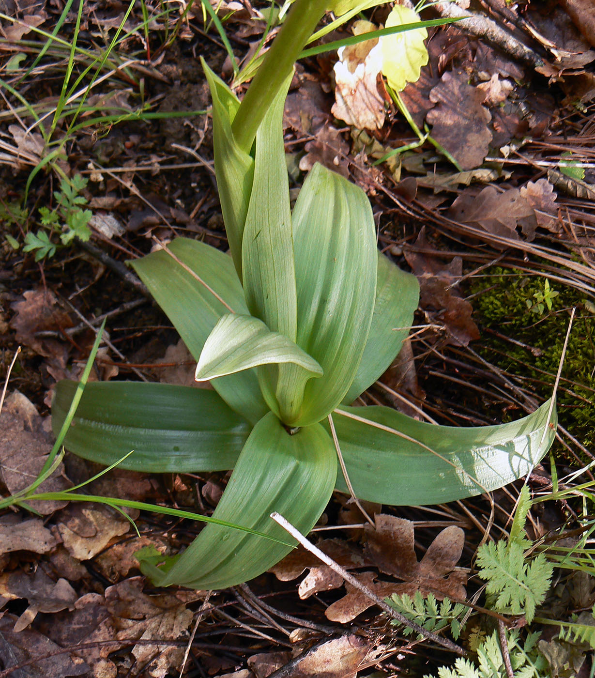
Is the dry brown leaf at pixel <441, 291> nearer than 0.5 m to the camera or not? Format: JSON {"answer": true}
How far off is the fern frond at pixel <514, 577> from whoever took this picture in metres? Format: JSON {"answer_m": 0.271}
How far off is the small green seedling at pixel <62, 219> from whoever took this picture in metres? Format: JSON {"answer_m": 0.381}
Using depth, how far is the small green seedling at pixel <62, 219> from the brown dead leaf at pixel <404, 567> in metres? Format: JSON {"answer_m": 0.271}
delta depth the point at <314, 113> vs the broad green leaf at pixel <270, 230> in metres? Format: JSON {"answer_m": 0.150}
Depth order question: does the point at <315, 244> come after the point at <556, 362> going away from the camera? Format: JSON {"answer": false}
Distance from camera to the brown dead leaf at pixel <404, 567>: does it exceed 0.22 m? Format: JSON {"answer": true}
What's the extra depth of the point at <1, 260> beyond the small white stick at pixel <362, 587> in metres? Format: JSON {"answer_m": 0.112}
